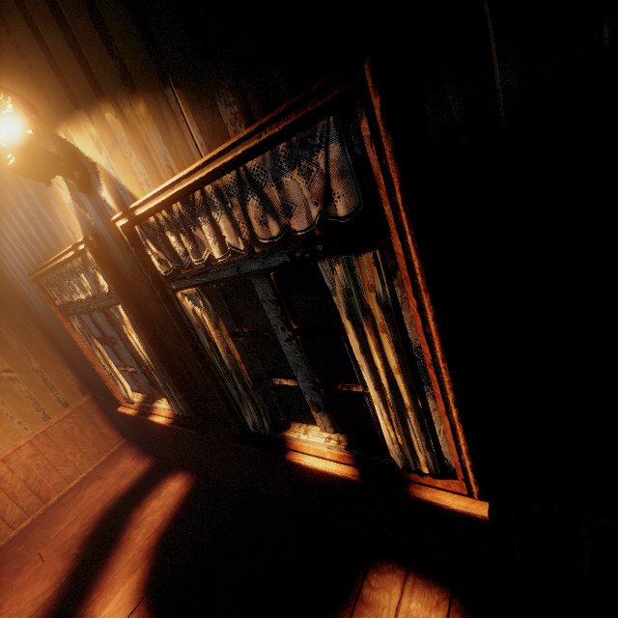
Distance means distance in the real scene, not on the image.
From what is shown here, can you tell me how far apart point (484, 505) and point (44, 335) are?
4.79 metres

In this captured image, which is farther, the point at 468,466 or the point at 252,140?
the point at 468,466

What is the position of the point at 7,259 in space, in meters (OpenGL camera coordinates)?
(-3.19, 0.53, -3.27)

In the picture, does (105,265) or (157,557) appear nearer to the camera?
(105,265)

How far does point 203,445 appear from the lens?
9.30 ft

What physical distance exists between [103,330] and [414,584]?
10.3 feet

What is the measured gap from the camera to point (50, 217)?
2.25m

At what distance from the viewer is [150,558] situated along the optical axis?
8.42 feet

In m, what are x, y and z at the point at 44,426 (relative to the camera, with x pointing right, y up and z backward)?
(-3.21, -1.42, -3.75)

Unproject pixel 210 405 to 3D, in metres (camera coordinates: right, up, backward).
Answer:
(-0.77, -0.75, -2.41)

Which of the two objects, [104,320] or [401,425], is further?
[104,320]

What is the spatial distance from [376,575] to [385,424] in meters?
1.24

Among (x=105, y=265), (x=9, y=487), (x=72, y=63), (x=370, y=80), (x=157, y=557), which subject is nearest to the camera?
(x=370, y=80)

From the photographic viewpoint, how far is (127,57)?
1204 mm

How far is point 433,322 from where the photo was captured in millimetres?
988

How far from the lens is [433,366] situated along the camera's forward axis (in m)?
1.07

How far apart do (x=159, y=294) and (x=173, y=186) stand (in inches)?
28.6

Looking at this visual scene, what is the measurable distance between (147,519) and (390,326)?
3275mm

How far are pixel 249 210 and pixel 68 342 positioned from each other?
3652mm

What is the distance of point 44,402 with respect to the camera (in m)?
3.80

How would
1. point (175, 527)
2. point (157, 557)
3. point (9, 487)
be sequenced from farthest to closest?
point (9, 487) > point (175, 527) > point (157, 557)

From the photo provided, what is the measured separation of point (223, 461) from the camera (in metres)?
2.76

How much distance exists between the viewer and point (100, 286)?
2191mm
